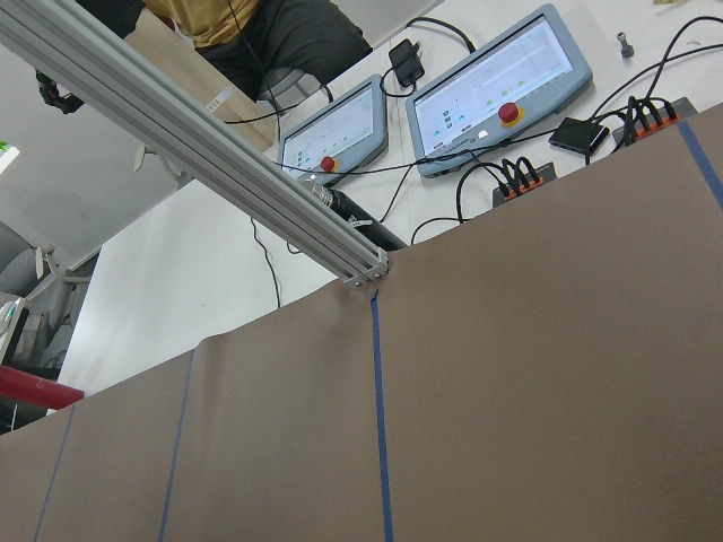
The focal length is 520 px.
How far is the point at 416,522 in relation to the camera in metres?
0.523

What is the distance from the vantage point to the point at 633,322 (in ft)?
1.579

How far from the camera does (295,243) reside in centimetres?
64.2

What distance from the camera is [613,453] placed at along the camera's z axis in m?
0.442

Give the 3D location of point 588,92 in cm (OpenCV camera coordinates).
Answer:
(33.1, -26.1, 76.6)

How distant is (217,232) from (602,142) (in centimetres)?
90.3

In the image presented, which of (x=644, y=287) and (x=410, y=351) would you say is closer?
(x=644, y=287)

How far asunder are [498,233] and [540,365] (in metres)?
0.173

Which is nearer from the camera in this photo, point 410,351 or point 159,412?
point 410,351

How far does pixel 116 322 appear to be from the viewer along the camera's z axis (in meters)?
1.416

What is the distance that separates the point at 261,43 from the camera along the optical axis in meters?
1.500

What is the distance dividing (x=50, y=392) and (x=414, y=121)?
3.504 feet

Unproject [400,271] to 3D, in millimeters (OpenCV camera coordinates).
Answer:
(50, 3, 693)

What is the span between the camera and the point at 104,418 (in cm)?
100.8

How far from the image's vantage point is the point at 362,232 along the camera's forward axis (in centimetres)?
74.6

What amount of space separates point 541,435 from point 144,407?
724 mm

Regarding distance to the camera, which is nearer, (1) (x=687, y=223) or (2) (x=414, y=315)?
(1) (x=687, y=223)

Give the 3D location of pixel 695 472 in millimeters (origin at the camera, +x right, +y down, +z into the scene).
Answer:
(257, 157, 401)

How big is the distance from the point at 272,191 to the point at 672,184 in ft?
1.339

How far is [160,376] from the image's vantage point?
3.116 feet

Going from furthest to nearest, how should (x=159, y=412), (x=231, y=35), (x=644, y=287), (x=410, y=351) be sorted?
(x=231, y=35) > (x=159, y=412) > (x=410, y=351) > (x=644, y=287)

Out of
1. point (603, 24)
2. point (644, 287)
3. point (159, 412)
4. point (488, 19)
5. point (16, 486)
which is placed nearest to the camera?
point (644, 287)

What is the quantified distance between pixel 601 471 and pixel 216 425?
55.0cm
